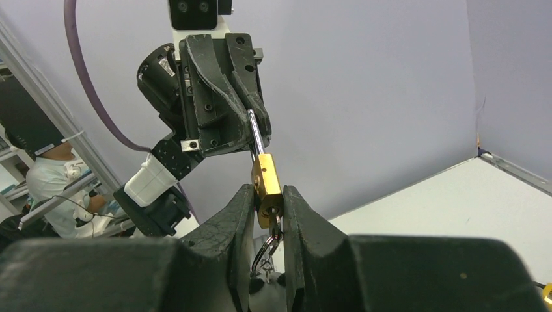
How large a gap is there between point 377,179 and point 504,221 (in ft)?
1.089

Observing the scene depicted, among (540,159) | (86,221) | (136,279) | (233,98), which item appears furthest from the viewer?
(86,221)

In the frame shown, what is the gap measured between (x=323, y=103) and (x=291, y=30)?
20.2 centimetres

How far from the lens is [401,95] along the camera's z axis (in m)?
0.786

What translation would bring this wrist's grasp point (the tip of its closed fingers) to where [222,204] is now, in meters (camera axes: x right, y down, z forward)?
(-0.152, 0.129, 0.701)

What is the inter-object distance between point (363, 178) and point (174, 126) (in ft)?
2.246

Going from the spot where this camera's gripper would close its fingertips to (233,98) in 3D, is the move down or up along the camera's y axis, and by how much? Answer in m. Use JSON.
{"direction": "up", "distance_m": 0.056}

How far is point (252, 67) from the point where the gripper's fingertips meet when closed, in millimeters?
120

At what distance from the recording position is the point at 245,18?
644mm

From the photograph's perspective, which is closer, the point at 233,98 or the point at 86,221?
the point at 233,98

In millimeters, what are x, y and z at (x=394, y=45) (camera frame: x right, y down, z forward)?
(310, -283, 723)

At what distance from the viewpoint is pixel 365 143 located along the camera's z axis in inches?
32.81

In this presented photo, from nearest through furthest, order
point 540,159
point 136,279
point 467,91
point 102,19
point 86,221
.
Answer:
1. point 136,279
2. point 102,19
3. point 540,159
4. point 467,91
5. point 86,221

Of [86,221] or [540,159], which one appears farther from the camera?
[86,221]

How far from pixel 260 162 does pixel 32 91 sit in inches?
28.54

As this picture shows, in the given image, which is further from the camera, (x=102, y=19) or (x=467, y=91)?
(x=467, y=91)

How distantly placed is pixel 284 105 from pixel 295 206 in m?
0.656

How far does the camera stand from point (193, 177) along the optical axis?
0.800m

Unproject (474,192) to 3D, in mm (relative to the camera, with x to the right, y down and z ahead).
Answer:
(547, 100, 764)

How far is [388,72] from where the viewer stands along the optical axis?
29.59 inches

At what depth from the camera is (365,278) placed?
31 millimetres

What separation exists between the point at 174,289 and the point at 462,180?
0.962 meters

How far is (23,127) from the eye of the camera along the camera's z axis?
0.759 metres

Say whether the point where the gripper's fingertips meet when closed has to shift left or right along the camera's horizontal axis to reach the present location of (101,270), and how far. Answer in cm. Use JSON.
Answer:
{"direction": "left", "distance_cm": 1.6}

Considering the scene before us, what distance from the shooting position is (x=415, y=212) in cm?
77.9

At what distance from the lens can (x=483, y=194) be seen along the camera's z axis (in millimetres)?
747

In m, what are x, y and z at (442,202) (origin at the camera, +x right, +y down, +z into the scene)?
(0.464, 0.130, 0.773)
